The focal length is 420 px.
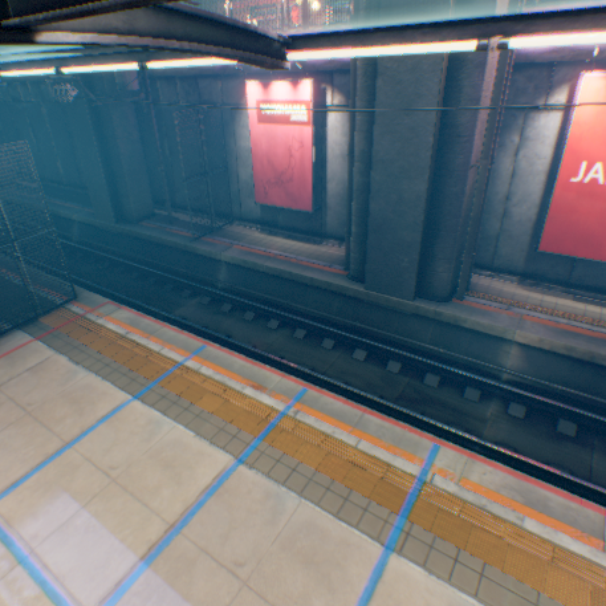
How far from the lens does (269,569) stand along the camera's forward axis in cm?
622

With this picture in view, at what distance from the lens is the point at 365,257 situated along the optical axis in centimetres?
1321

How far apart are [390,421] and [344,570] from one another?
10.2 ft

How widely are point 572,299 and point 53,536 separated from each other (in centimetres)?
1351

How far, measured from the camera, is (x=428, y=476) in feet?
25.0

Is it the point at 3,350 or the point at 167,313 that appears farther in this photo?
the point at 167,313

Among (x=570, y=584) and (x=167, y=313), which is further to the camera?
(x=167, y=313)

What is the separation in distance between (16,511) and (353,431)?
610cm

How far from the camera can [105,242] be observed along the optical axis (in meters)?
19.6

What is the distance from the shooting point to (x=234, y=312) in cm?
1458

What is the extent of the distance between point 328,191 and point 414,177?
5.04m

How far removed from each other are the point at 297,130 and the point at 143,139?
9.18 meters

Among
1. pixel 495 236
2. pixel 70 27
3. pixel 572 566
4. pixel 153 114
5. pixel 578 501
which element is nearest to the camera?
pixel 70 27

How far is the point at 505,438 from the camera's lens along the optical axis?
9940mm

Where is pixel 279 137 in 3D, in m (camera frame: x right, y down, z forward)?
(-0.89, -5.85, 14.75)

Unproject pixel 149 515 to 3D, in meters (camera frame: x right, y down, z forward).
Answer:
(-2.55, 3.48, 6.88)

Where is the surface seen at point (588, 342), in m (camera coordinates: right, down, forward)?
(6.78, 0.93, 10.88)

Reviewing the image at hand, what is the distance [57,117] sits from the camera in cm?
2218

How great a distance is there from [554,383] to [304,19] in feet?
43.7

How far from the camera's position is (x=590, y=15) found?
3531 millimetres

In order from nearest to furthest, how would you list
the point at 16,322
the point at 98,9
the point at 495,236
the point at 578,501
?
the point at 98,9
the point at 578,501
the point at 16,322
the point at 495,236

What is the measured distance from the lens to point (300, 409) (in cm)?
898

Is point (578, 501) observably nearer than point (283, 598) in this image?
No
